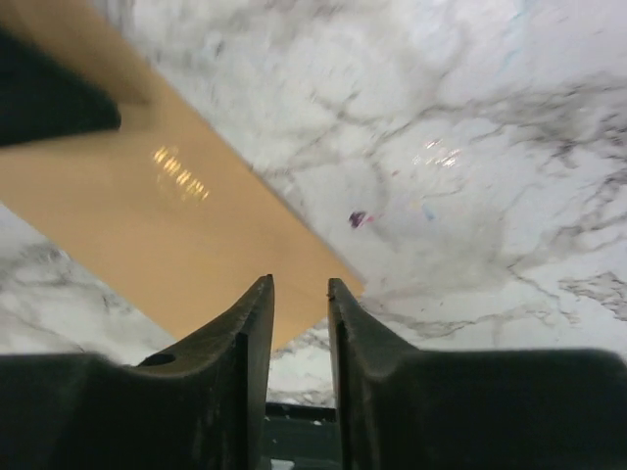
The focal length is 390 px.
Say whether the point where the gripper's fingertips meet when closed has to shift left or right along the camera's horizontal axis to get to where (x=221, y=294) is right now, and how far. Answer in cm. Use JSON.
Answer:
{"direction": "left", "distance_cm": 4.9}

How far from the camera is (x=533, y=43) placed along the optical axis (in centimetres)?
16.3

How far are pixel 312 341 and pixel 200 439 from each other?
0.584 feet

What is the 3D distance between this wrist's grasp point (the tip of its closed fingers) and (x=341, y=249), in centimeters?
6.3

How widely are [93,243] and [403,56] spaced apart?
0.185m

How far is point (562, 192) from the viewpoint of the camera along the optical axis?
191 mm

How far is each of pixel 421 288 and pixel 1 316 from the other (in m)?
0.257

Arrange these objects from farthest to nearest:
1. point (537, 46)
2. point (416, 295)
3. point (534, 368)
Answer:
1. point (416, 295)
2. point (537, 46)
3. point (534, 368)

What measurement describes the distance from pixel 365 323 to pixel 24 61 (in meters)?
0.146

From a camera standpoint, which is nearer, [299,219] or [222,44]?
[222,44]

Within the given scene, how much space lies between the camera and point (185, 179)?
0.191 metres

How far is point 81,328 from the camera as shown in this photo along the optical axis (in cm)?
23.8

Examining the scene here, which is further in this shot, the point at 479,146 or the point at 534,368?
the point at 479,146

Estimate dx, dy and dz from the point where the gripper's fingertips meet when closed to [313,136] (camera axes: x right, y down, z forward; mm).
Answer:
(4, -68, 33)

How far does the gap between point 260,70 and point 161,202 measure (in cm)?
8.3

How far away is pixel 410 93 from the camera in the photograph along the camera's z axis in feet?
0.568

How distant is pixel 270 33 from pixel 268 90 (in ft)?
0.076

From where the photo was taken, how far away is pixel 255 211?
198 mm

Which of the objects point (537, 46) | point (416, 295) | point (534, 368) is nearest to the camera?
point (534, 368)

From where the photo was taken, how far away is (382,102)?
6.89 inches

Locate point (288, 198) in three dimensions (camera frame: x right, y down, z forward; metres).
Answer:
(-0.014, -0.020, 0.196)

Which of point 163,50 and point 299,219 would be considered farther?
point 299,219

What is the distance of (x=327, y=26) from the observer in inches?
6.39

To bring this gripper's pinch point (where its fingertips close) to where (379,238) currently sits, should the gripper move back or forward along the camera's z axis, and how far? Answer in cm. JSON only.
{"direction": "forward", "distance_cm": 5.6}

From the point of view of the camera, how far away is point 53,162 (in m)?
0.190

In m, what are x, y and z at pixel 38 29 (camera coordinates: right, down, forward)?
(-0.120, -0.090, 0.164)

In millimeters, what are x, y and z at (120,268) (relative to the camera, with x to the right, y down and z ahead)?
(-111, 18, 216)
